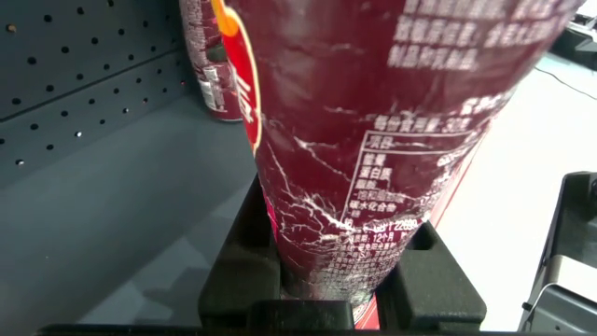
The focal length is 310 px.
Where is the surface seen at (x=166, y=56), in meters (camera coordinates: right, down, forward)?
(-0.141, -0.123, 0.325)

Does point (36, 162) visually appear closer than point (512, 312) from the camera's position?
Yes

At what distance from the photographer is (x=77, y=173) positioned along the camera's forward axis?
27.7 centimetres

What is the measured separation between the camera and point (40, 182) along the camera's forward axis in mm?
266

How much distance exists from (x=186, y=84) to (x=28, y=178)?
0.592 feet

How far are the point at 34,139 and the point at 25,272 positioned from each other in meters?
0.115

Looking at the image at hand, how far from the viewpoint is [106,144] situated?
305 mm

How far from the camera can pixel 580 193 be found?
1.549ft

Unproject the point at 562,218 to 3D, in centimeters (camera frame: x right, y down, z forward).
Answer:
(38.9, 7.0, 44.5)

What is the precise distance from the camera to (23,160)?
0.261 m

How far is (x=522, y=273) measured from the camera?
419mm

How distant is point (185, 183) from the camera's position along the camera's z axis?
0.283 meters

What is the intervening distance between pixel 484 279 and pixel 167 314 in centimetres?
39.4

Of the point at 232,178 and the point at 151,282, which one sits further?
the point at 232,178

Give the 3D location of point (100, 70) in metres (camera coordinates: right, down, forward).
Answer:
(-0.182, -0.093, 0.278)

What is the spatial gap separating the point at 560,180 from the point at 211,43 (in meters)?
0.618

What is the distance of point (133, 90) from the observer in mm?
314

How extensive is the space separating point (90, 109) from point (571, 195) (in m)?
0.661

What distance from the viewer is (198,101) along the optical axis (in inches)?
14.35

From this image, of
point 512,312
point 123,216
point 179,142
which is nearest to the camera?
point 123,216

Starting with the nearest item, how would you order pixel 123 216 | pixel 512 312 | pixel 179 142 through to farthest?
pixel 123 216, pixel 179 142, pixel 512 312

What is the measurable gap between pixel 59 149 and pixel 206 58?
0.161 meters

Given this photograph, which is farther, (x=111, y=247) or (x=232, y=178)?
(x=232, y=178)
